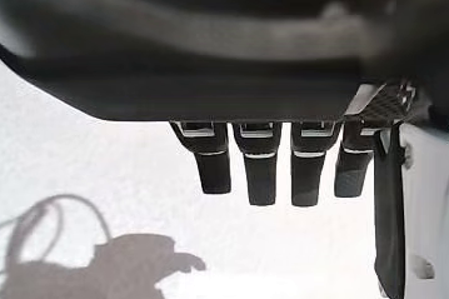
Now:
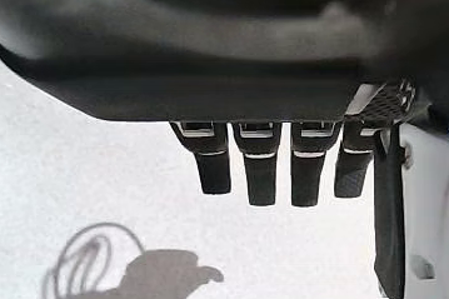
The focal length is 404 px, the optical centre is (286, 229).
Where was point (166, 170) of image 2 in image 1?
[86, 124]
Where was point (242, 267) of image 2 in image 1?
[180, 225]
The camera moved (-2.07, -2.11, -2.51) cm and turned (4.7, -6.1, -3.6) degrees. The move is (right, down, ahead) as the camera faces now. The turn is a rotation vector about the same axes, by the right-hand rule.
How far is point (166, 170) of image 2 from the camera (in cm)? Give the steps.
Match in image 1: (86, 124)
Lens distortion: small
Corrected for the turn = (86, 124) rotated by (-4.7, 6.1, 3.6) degrees = (146, 152)
Shift in x = 146 - 166 = -20 px
Pixels from centre = 146 - 286 = -140 px
Depth = (focal length * move right - pixels from centre * move ahead) / shift = (404 * (-2.07) - (-140) * (-2.51)) / (-20) = (-836.28 - 351.4) / (-20) = -1187.68 / (-20) = 59.4 cm
